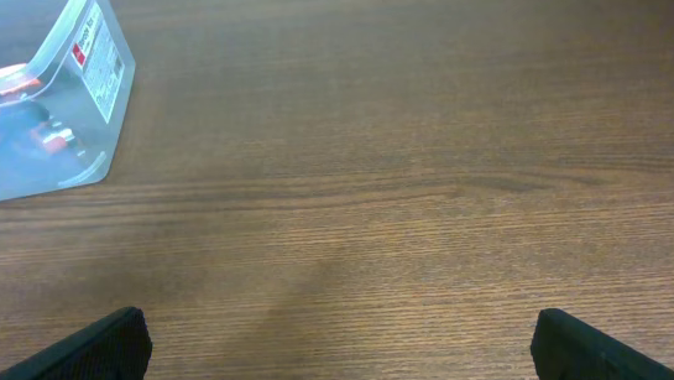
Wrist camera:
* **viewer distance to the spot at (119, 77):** 13.5 in
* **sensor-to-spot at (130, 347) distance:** 3.5 in
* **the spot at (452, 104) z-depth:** 12.8 in
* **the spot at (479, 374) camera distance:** 7.8 in
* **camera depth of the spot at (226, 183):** 11.4 in
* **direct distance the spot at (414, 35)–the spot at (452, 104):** 4.4 in
